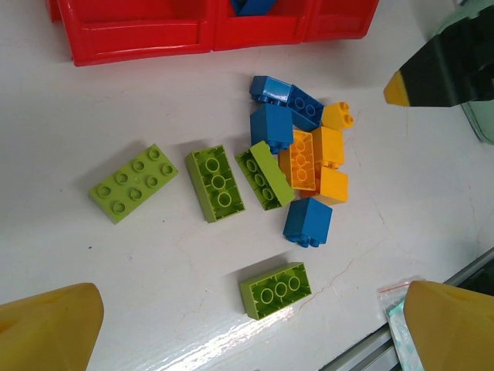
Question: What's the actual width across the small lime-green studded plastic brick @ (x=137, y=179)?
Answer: 1.2 inches

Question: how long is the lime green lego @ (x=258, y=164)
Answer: 2.4 inches

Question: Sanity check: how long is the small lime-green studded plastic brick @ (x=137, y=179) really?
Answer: 2.5 inches

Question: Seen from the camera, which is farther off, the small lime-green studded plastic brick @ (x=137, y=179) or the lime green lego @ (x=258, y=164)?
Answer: the lime green lego

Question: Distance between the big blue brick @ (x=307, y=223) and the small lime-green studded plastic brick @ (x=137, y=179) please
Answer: 6.3 inches

